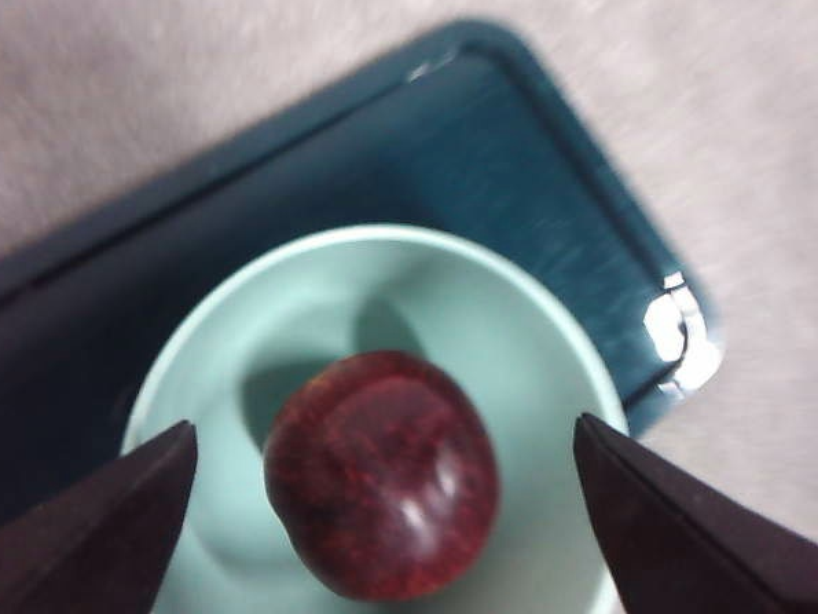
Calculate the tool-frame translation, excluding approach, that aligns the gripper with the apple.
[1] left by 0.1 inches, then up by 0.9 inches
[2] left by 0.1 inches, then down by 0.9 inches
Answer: 2
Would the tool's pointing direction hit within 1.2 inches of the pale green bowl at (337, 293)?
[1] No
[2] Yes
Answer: 2
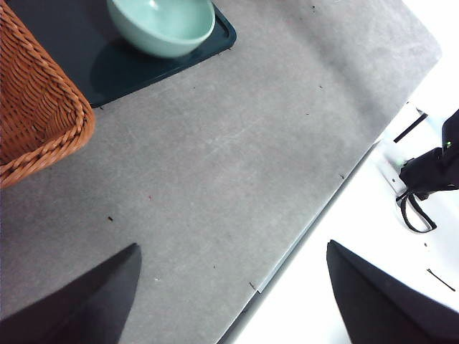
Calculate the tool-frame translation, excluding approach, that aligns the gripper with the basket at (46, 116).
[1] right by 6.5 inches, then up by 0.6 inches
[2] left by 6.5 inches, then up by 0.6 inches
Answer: 2
